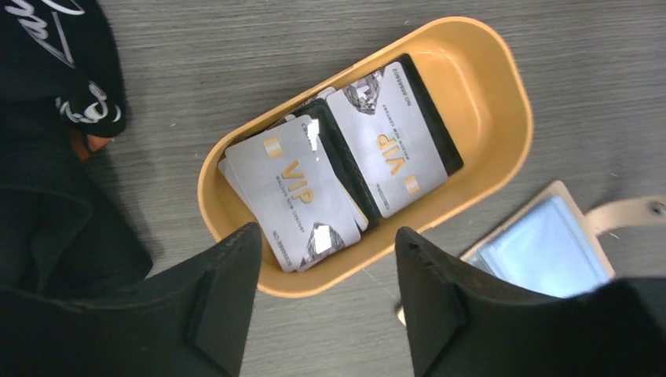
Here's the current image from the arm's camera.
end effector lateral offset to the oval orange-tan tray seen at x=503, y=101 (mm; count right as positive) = +105
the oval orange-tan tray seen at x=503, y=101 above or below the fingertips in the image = above
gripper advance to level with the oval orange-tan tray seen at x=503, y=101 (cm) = 9.0
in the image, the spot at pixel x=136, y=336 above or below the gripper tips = below
